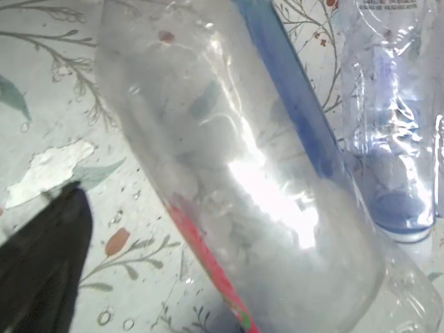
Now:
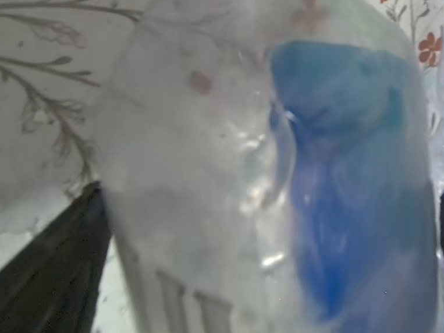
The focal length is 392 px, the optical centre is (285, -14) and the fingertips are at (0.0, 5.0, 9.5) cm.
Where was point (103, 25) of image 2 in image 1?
[95, 6]
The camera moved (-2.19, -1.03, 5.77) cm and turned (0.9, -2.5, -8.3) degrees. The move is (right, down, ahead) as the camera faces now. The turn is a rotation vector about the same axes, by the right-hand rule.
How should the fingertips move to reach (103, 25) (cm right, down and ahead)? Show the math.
In image 1: (95, 6)
Lens distortion: small
With the camera's turn undone = (95, 6) rotated by (-0.9, 2.5, 8.3) degrees = (114, -14)
Shift in y = -14 - 25 = -39 px
Pixels from centre = -14 - (-14) = 0 px
Depth = (focal length * move down - pixels from centre * move ahead) / shift = (392 * (-1.03) - 0 * 5.77) / (-39) = (-403.76 - 0) / (-39) = -403.76 / (-39) = 10.4 cm
Right of the camera = (x - centre x) * depth / focal length = (103 - 285) * 10.4 / 392 = -4.8 cm
Down from the camera = (y - centre y) * depth / focal length = (25 - (-14)) * 10.4 / 392 = 1.0 cm
Offset = (right, down, depth) - fingertips = (-4.8, 1.0, 10.4) - (0.0, 5.0, 9.5) = (-4.8, -4.0, 0.9) cm
Between the fingers? no
